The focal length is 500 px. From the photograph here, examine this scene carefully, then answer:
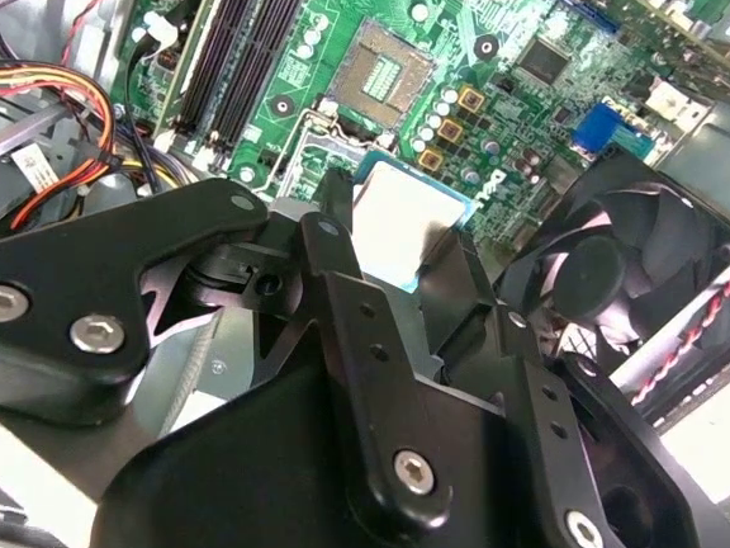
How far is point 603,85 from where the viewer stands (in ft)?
0.833

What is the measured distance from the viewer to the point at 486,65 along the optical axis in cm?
24.7

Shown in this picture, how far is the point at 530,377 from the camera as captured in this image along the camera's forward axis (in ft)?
0.316

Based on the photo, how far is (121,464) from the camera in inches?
2.45

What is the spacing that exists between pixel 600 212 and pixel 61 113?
0.252 meters

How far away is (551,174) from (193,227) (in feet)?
0.765

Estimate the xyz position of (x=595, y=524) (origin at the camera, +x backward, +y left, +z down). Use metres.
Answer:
(-0.071, -0.032, 0.035)

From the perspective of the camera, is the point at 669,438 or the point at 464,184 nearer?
the point at 669,438

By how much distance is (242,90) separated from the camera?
0.250m

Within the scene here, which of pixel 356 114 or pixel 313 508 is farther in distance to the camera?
pixel 356 114

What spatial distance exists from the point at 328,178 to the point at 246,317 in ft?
0.302

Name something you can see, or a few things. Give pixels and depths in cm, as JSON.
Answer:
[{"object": "cpu", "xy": [401, 211], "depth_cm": 14.9}, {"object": "round black fan", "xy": [587, 275], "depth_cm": 20.0}, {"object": "green motherboard", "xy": [525, 22], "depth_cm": 23.7}]

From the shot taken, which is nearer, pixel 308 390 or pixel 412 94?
pixel 308 390

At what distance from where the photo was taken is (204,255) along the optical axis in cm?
10.0

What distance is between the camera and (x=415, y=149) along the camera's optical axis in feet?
0.862

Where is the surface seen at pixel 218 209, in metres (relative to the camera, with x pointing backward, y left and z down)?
(-0.101, 0.030, -0.013)

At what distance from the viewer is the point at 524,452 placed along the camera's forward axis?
3.18 inches

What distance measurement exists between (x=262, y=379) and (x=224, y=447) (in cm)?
3.6
